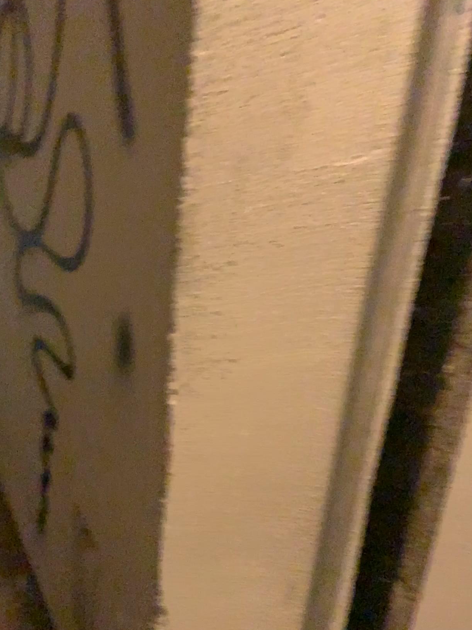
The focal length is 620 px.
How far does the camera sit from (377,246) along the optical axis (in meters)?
0.76

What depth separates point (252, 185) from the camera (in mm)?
673

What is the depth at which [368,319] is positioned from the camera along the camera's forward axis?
79 cm

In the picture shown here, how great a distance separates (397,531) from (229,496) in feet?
1.06

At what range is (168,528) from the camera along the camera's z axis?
821 mm

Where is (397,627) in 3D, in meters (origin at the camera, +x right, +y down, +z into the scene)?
(0.27, 0.52, 1.03)

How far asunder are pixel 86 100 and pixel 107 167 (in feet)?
0.62

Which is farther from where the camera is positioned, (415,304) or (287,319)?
(415,304)

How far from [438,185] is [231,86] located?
0.25 m

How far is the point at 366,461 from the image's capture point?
831 millimetres

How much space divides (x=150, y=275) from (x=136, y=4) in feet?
1.07

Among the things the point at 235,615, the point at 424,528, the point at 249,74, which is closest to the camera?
the point at 249,74

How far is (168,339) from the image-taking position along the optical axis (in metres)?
0.75

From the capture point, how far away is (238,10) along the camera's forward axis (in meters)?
0.61

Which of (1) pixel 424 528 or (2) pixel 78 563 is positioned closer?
(1) pixel 424 528

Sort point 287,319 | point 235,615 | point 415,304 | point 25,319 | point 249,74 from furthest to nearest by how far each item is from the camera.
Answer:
point 25,319, point 235,615, point 415,304, point 287,319, point 249,74

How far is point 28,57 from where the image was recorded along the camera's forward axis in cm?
143

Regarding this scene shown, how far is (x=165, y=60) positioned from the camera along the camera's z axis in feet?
2.30

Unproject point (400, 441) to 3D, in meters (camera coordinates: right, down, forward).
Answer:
(0.25, 0.19, 0.93)

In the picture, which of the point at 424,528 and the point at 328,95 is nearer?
the point at 328,95

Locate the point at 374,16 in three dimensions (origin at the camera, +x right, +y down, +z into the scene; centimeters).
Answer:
(14, -30, 64)

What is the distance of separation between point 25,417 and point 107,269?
3.93 ft

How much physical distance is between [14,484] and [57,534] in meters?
0.71
